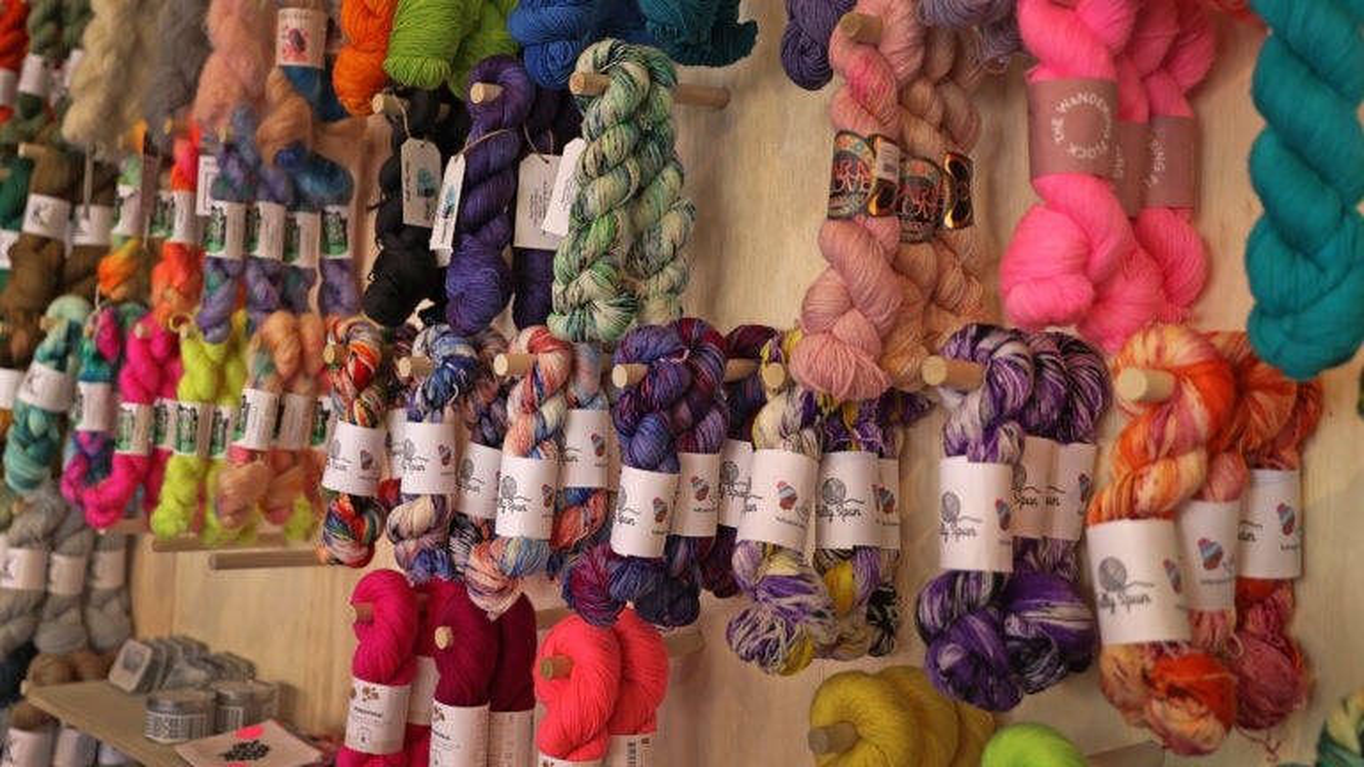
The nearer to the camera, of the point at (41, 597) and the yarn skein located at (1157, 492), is the yarn skein located at (1157, 492).
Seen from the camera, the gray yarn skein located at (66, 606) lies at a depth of 213.8 cm.
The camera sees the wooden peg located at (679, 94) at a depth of 147.6 cm.
